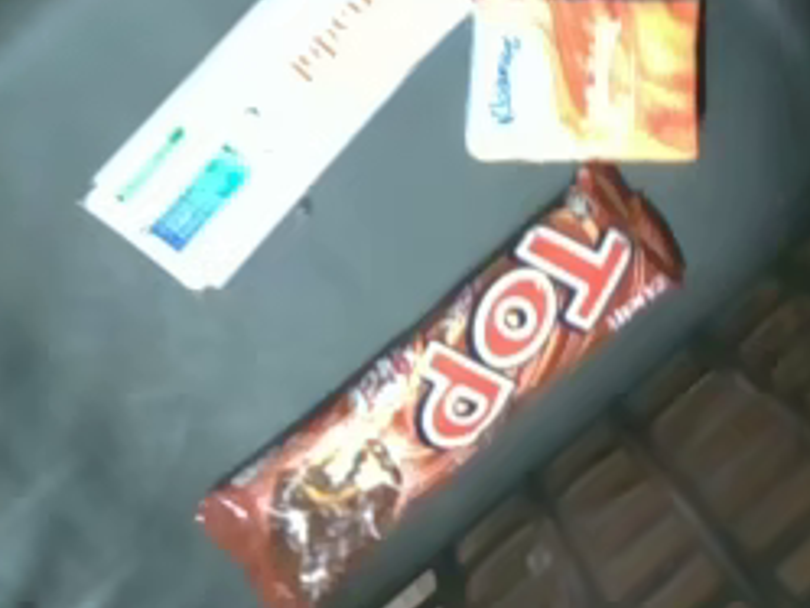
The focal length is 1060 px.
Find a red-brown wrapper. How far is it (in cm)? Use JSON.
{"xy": [304, 508], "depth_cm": 33.9}
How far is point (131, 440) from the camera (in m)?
0.35
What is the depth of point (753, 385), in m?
0.30
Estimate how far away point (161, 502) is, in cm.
35.0
